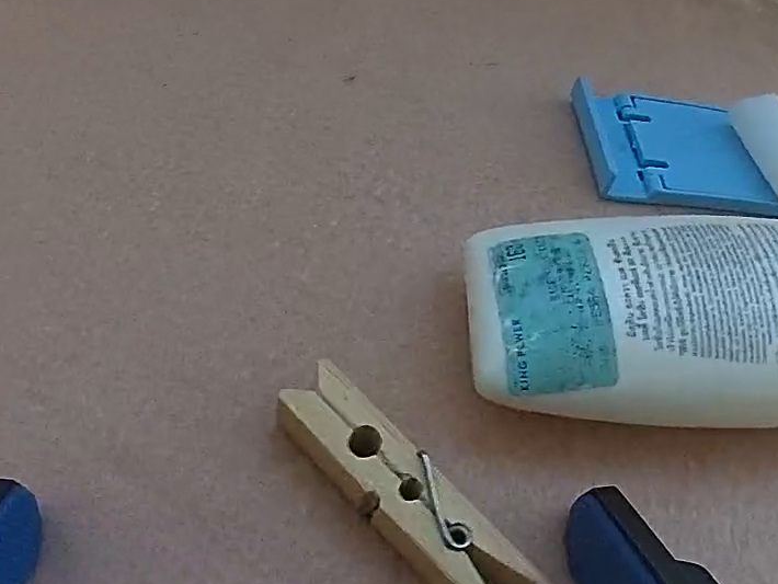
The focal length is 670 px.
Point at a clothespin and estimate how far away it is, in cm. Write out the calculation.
Pixel: (392, 482)
Edge pixels: (383, 536), (444, 477)
Size in the image = √((444 − 383)² + (536 − 477)²) = 85 px
True size ≈ 1.4 cm
Distance from the camera = focal length × true size ÷ size in the image = 670 × 1.4 ÷ 85 = 11.0 cm
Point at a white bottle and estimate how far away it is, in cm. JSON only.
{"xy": [690, 319], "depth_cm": 10.8}
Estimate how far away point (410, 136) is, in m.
0.161
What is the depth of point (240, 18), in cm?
18.8
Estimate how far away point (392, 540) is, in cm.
10.7
